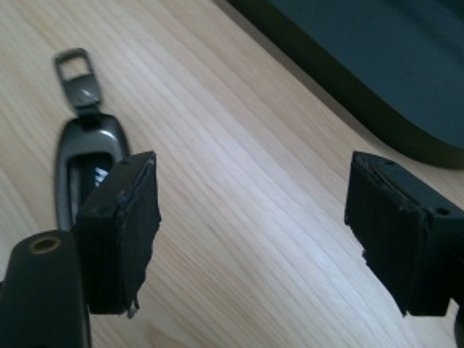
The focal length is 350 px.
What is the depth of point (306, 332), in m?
0.18
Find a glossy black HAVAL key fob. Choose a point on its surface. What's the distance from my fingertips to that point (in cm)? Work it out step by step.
Where the fingertips would meet: at (250, 176), depth ≈ 11.2 cm
Glossy black HAVAL key fob: at (93, 147), depth ≈ 18.3 cm
Forward = object depth - fingertip depth = 18.3 - 11.2 = 7.1 cm
Right of the fingertips ≈ -7.7 cm
Down from the fingertips ≈ -1.1 cm
Total distance = √(forward² + right² + down²) = √(7.1² + (-7.7)² + (-1.1)²) = 10.5 cm
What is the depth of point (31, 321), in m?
0.05
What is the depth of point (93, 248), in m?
0.07
